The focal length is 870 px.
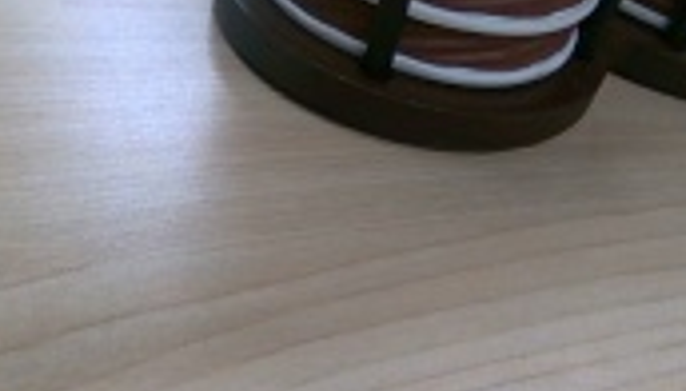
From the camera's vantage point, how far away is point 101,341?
0.476 feet

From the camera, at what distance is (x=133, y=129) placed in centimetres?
19.1

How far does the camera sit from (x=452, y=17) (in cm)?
19.8

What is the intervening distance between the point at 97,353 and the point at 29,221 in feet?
0.113

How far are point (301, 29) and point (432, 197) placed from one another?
0.173 feet

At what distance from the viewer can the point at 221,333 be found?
15.3 cm

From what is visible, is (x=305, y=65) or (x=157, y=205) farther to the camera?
(x=305, y=65)

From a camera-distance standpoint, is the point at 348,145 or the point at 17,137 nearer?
the point at 17,137

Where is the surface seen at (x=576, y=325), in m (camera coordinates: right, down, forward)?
(0.047, 0.026, 0.177)

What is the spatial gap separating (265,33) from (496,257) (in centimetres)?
7.7

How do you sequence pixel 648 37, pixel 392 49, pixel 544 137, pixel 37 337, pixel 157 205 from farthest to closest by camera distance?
pixel 648 37 → pixel 544 137 → pixel 392 49 → pixel 157 205 → pixel 37 337

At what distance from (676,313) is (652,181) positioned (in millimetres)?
47

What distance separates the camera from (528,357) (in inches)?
6.55

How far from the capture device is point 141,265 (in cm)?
16.1

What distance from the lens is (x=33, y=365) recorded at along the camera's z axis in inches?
5.44

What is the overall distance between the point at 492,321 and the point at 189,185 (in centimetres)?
6.8

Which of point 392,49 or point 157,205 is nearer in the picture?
point 157,205

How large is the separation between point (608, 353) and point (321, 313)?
0.192 feet

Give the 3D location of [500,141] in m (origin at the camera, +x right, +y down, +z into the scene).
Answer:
(0.038, -0.013, 0.216)

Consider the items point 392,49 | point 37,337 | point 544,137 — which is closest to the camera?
point 37,337

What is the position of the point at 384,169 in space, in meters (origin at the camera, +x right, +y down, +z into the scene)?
(0.009, -0.006, 0.201)

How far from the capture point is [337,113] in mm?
209

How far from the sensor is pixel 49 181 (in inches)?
6.78
